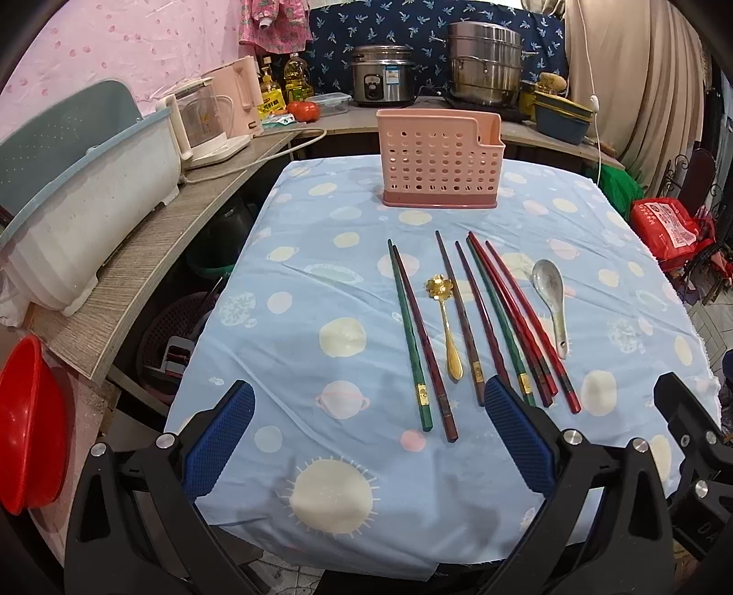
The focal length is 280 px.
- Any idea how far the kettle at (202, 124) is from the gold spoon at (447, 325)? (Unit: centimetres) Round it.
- 67 cm
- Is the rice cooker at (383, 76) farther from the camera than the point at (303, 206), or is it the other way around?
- the rice cooker at (383, 76)
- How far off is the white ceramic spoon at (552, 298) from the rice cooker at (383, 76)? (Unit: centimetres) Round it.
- 95 cm
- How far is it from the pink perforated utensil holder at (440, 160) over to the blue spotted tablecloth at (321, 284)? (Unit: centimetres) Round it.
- 24 cm
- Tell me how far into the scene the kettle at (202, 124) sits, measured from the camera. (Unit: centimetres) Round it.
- 48 cm
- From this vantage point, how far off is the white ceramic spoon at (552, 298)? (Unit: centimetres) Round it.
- 27 cm
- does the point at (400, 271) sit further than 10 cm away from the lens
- yes
